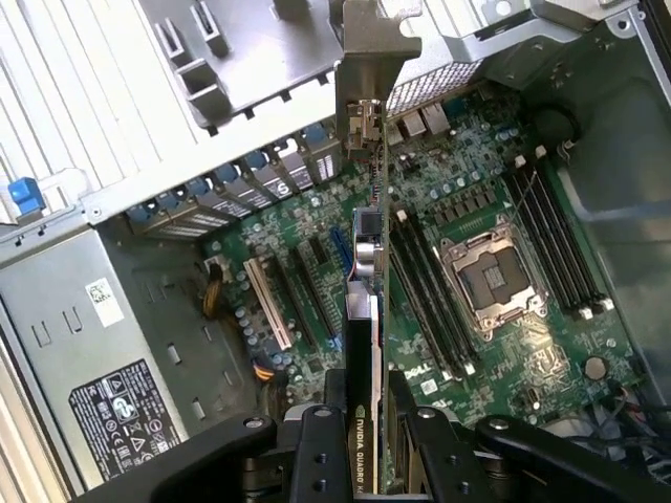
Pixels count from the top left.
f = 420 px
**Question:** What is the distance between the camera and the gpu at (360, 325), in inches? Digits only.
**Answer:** 5.8

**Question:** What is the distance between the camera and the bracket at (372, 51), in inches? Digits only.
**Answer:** 4.9

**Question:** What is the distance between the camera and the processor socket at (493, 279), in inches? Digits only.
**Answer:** 14.7

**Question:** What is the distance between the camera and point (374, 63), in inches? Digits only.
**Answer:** 5.1

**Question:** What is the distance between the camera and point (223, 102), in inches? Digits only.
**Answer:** 15.0

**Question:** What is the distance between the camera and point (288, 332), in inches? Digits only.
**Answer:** 14.7

